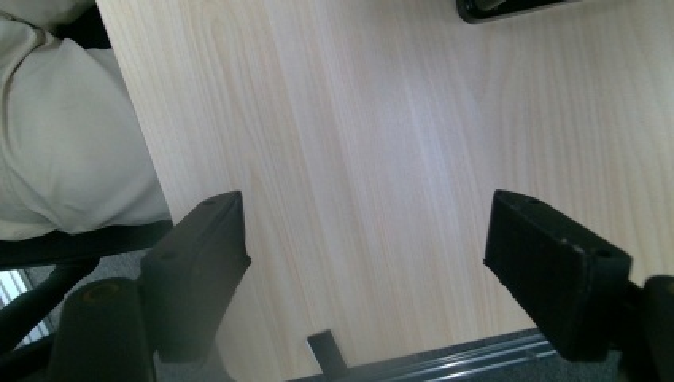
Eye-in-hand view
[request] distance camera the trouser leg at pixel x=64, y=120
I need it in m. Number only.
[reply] 0.317
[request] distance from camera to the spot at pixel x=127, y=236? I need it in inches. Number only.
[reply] 16.3
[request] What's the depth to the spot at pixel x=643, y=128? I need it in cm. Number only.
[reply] 24.9
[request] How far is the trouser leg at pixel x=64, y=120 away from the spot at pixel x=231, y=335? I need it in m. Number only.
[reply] 0.250
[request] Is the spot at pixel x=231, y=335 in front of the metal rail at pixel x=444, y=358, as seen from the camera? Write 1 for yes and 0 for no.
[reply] 1
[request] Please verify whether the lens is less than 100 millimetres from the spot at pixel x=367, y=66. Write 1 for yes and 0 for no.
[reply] 0
